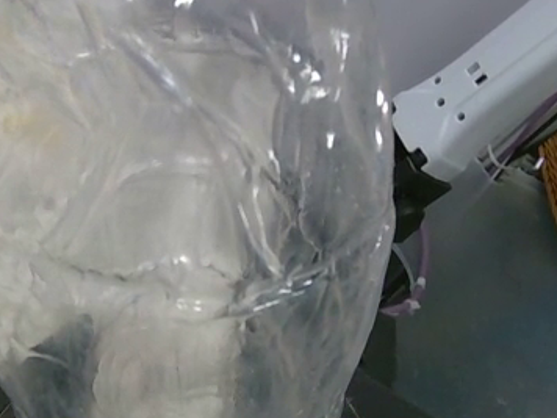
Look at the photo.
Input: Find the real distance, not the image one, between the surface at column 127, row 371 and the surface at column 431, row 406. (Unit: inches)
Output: My estimate is 19.3 inches.
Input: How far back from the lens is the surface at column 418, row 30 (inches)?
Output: It's about 29.4 inches away.
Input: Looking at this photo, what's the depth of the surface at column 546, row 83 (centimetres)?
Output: Somewhere near 41.7 centimetres.
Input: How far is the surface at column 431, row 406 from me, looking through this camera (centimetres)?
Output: About 52.9 centimetres from the camera.
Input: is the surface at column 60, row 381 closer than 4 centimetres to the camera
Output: No.
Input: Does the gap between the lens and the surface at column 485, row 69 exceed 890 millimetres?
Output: No.
